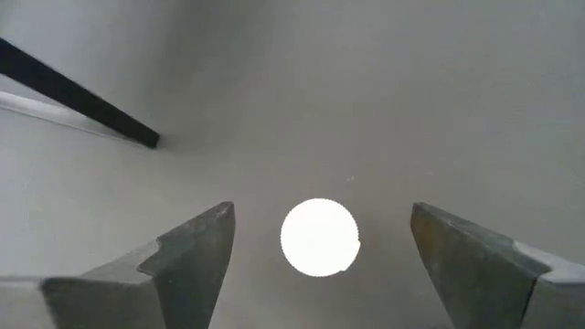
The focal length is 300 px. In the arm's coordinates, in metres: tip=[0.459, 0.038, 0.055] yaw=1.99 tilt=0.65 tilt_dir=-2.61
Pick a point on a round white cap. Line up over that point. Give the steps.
Round white cap: at (319, 237)
Where the gripper would land: (322, 219)
Error right in the picture ≈ -0.001 m
Error up in the picture ≈ -0.007 m
Picture right, in the arm's axes = (cos(yaw), sin(yaw)) = (cos(1.99), sin(1.99)) = (-0.407, 0.913)
Picture up, in the arm's axes = (-sin(yaw), cos(yaw)) = (-0.913, -0.407)
Move = error right × picture right + error up × picture up = -0.001 × (-0.407, 0.913) + (-0.007) × (-0.913, -0.407) = (0.007, 0.002) m
New position = tip + move = (0.459, 0.038) + (0.007, 0.002) = (0.466, 0.040) m
Distance to move = √(0.007² + 0.002²) = 0.007 m
Lined up already (within 0.02 m)? 0.007 < 0.02, so yes
